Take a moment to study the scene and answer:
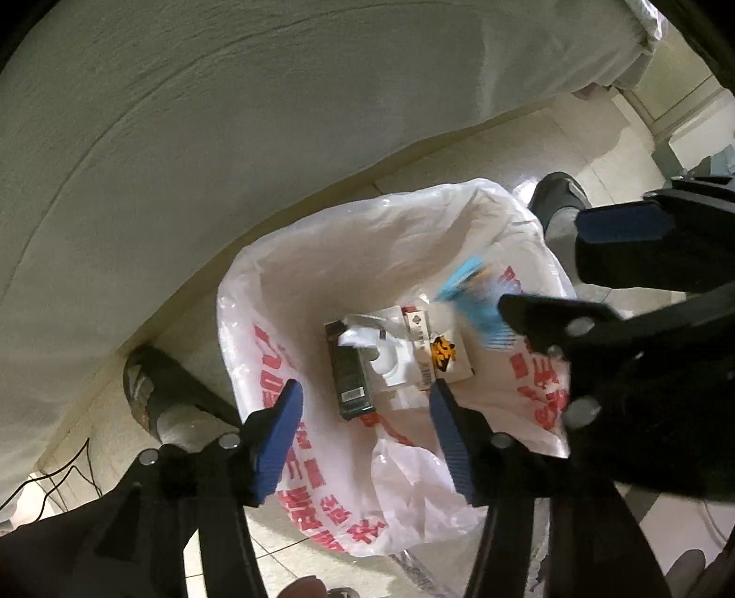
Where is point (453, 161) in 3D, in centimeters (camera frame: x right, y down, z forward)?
(14.2, -23.0, 43.0)

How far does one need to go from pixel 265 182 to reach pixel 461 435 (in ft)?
0.513

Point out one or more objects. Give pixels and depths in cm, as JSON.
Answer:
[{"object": "white bag", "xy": [274, 287], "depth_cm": 19.6}]

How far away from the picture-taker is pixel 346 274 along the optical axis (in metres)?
0.247

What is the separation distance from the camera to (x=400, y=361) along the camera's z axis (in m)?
0.339

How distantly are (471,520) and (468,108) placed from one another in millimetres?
303

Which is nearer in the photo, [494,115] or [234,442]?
[234,442]

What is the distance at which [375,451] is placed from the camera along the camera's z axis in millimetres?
233

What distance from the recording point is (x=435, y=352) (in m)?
0.335

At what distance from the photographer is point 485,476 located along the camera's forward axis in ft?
0.215

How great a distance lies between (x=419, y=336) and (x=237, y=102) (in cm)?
30.4

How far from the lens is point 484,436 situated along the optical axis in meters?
0.080

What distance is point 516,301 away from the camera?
0.095 meters

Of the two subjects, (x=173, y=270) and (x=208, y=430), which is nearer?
(x=173, y=270)

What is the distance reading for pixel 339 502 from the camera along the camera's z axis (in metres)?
0.179

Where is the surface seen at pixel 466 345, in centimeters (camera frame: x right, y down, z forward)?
(11.7, 5.4, 32.5)

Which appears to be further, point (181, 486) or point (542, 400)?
point (542, 400)

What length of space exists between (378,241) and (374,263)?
1.71 inches
